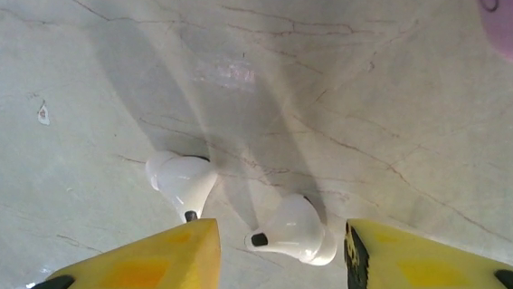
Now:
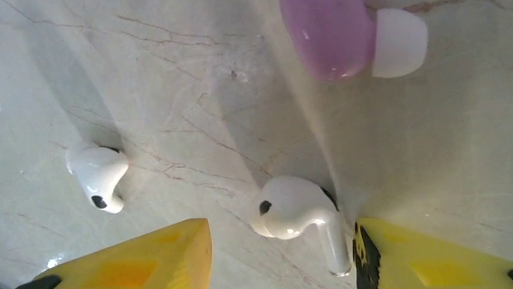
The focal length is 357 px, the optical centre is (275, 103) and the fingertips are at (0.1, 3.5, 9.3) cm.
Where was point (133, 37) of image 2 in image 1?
[242, 30]
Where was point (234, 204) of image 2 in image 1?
[345, 208]
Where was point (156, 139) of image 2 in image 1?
[255, 143]
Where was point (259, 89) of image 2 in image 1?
[402, 80]
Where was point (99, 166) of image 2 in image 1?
[190, 178]
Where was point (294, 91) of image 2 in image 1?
[447, 80]
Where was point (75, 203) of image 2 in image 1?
[135, 220]
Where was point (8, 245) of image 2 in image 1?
[41, 268]
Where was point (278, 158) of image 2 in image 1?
[412, 154]
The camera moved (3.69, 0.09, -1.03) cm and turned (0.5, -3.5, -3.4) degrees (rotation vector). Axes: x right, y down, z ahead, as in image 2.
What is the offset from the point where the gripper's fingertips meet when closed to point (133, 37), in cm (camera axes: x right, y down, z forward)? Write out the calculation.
In image 1: (242, 30)
Lens distortion: small
Corrected for the turn = (242, 30) rotated by (-0.5, 3.5, 3.4) degrees = (268, 32)
Disparity in x = 268 - 133 = 135 px
Pixels from centre = 268 - 275 = -7 px
Depth = (focal length * move right - pixels from centre * move ahead) / disparity = (357 * 3.69 - (-7) * (-1.03)) / 135 = (1317.33 - 7.21) / 135 = 1310.12 / 135 = 9.7 cm
Right of the camera = (x - centre x) * depth / focal length = (133 - 275) * 9.7 / 357 = -3.9 cm
Down from the camera = (y - centre y) * depth / focal length = (37 - 103) * 9.7 / 357 = -1.8 cm
From the fingertips = (right, down, depth) - fingertips = (-3.9, -1.8, 9.7) - (0.1, 3.5, 9.3) = (-4.0, -5.3, 0.4) cm
Is that point where the fingertips would close? no
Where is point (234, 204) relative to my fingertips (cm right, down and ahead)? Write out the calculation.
In image 1: (345, 208)
Lens distortion: small
Corrected for the turn = (345, 208) rotated by (-0.5, 3.5, 3.4) degrees = (362, 218)
Disparity in x = 362 - 234 = 128 px
Pixels from centre = 362 - 275 = 87 px
Depth = (focal length * move right - pixels from centre * move ahead) / disparity = (357 * 3.69 - 87 * (-1.03)) / 128 = (1317.33 - (-89.61)) / 128 = 1406.94 / 128 = 11.0 cm
Right of the camera = (x - centre x) * depth / focal length = (234 - 275) * 11.0 / 357 = -1.3 cm
Down from the camera = (y - centre y) * depth / focal length = (204 - 103) * 11.0 / 357 = 3.1 cm
From the fingertips = (right, down, depth) - fingertips = (-1.3, 3.1, 11.0) - (0.1, 3.5, 9.3) = (-1.4, -0.4, 1.7) cm
Is that point where the fingertips would close? no
